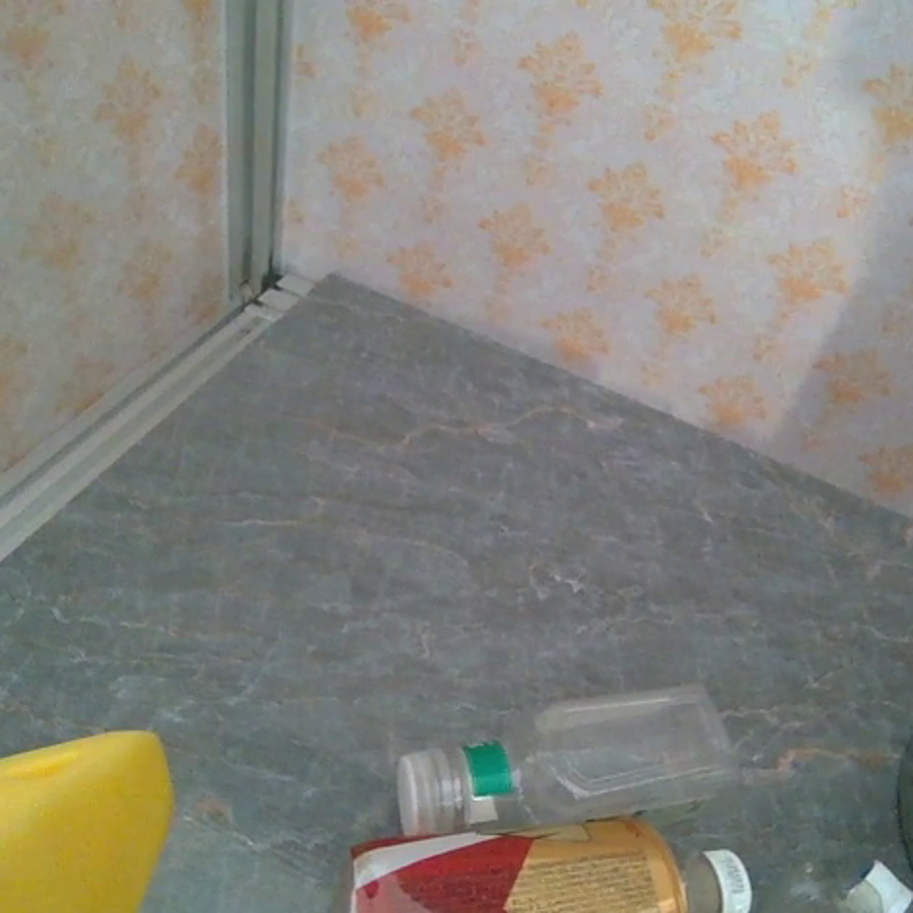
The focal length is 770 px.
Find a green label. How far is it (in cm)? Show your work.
Location: (486, 758)
Endpoints: (483, 744), (495, 795)
Apparent span = √((495 - 483)² + (795 - 744)²) = 52 px
Real span ≈ 2.3 cm
Depth = focal length × real span / apparent span = 770 × 2.3 / 52 = 34.1 cm
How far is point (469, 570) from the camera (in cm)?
48.8
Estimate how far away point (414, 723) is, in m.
0.407
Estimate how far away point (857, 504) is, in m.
0.642
